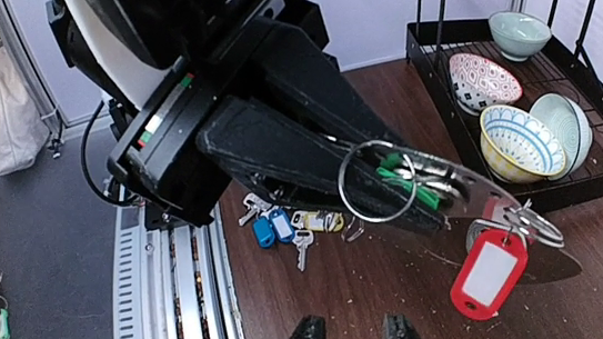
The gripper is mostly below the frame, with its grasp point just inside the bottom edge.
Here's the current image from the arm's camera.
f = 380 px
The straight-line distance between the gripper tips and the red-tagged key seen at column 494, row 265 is 5 cm.
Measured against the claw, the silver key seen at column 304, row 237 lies left.
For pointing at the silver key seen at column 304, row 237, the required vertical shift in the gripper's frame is down.
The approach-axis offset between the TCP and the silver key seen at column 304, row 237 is 28 cm.
